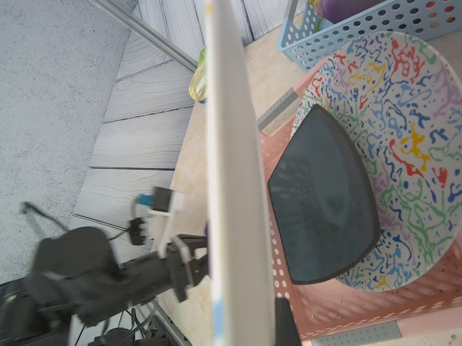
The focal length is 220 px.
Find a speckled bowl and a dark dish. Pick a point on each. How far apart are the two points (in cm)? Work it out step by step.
Speckled bowl: at (413, 124), depth ~ 18.1 cm
Dark dish: at (321, 203), depth ~ 26.7 cm
Gap in the image plane ~ 8.6 cm
Depth gap = 26.7 - 18.1 = 8.6 cm
Straight-line distance = sqrt(gap in the image plane**2 + depth gap**2) = sqrt(8.6**2 + 8.6**2) = 12.2 cm
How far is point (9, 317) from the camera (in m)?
0.221
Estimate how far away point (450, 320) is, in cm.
15.8
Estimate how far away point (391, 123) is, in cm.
20.0
